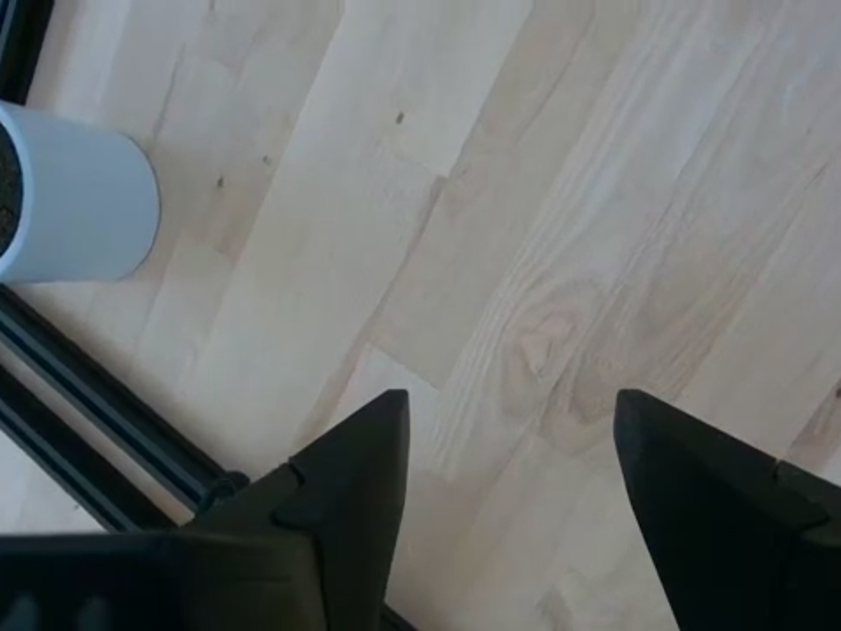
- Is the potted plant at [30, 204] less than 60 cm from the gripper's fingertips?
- yes
